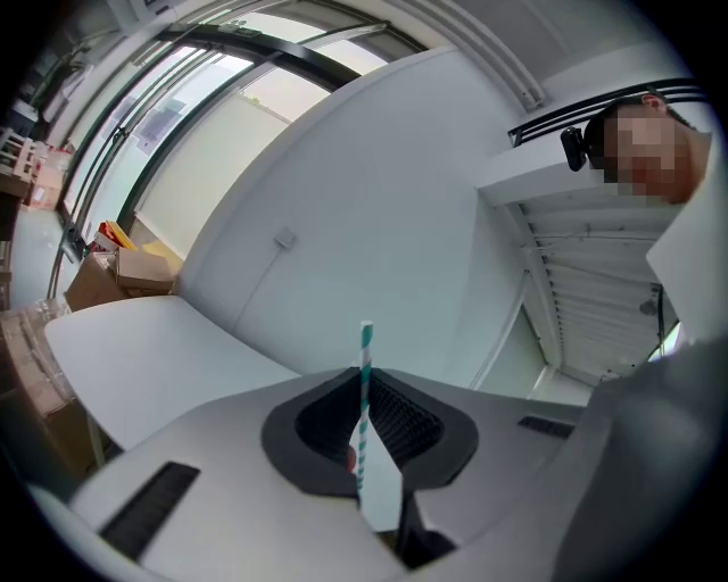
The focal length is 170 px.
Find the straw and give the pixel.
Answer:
(366, 355)

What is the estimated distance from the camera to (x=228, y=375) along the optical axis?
0.434 metres

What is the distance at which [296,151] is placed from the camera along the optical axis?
26.48 inches

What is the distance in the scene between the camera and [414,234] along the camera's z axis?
0.930 metres

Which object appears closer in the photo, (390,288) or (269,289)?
(269,289)

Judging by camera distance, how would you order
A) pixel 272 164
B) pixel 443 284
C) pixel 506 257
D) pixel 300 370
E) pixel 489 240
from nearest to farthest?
1. pixel 272 164
2. pixel 300 370
3. pixel 443 284
4. pixel 489 240
5. pixel 506 257

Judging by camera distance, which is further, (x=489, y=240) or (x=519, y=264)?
(x=519, y=264)

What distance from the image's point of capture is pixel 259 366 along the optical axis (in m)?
0.589

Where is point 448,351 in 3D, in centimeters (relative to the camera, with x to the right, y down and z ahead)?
(63.8, 46.3, 116.2)

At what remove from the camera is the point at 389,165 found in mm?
825

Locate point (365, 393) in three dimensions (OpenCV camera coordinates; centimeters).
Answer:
(0.2, 6.6, 9.9)

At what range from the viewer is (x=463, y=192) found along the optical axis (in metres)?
1.012

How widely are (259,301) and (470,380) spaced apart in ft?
5.927

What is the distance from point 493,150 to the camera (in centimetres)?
108.4

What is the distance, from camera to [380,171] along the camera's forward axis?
2.674ft

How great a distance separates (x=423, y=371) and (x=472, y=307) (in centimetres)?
60.6

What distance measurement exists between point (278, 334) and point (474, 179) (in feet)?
5.494

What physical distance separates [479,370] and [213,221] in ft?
7.362
